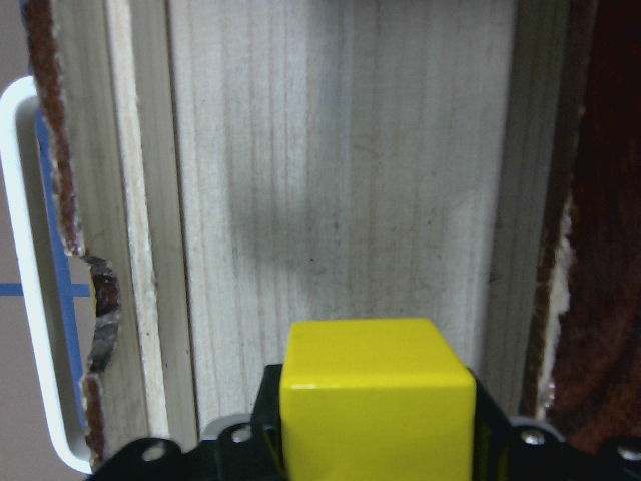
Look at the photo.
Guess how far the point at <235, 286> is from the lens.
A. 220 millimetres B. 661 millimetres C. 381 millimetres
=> A
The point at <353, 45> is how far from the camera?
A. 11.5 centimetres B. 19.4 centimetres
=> B
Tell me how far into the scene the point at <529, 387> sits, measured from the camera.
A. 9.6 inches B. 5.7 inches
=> B
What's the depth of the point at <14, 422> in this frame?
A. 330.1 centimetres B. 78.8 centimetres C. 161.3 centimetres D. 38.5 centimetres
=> D
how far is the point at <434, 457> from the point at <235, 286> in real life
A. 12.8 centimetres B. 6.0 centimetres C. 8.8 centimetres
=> A
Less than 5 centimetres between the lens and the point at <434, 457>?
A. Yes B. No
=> B
